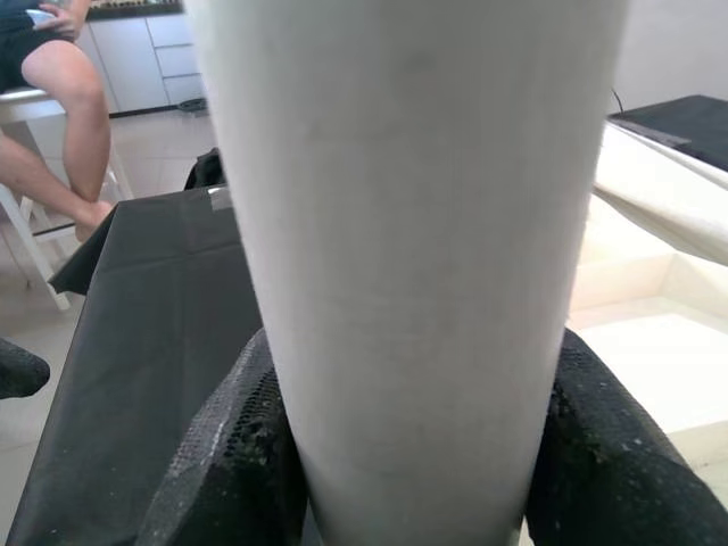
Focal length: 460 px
Between pixel (x=497, y=41) and pixel (x=303, y=511), which is at greater depth? Pixel (x=303, y=511)
closest to cam between pixel (x=557, y=480) and pixel (x=55, y=406)? Pixel (x=557, y=480)
Give me the depth of pixel (x=577, y=381). 6.3 cm
please estimate depth for pixel (x=556, y=514) 6.2 cm
